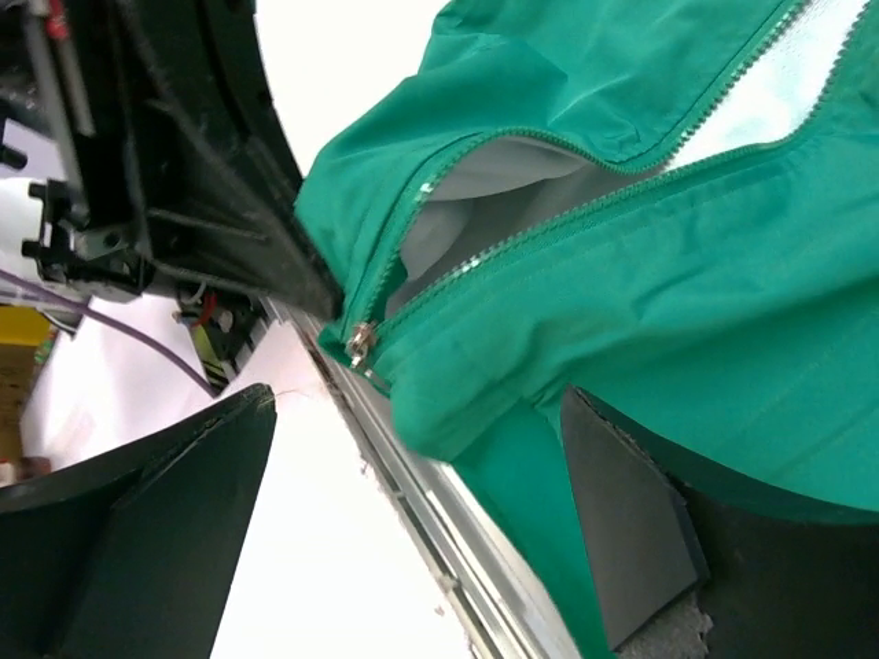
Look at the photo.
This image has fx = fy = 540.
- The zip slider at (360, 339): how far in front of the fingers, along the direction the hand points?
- 42 mm
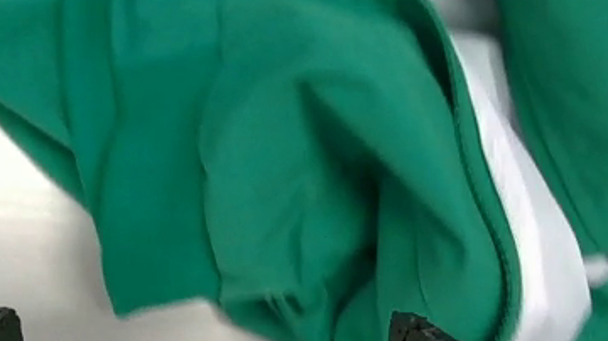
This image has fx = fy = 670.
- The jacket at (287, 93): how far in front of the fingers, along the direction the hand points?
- 94 mm
